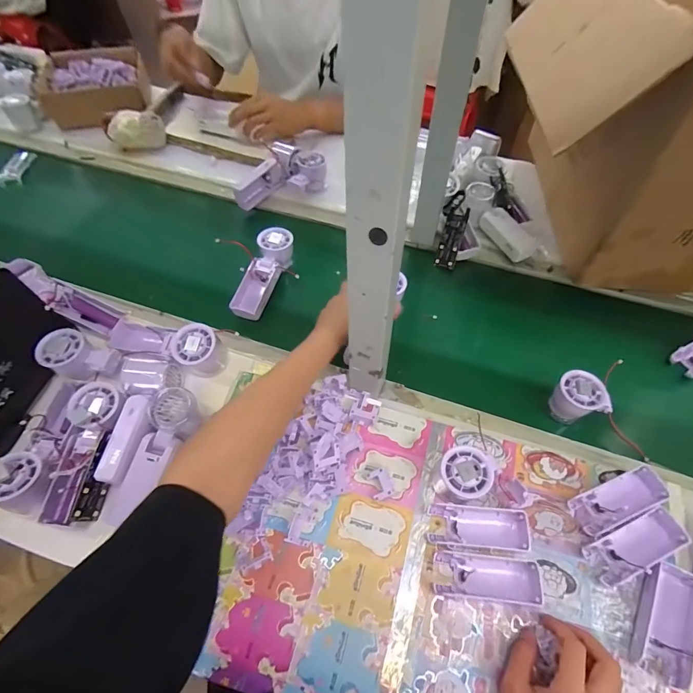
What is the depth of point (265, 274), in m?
0.597
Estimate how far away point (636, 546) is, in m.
0.397
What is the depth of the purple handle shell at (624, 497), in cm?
43.4
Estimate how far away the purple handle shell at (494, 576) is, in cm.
39.8
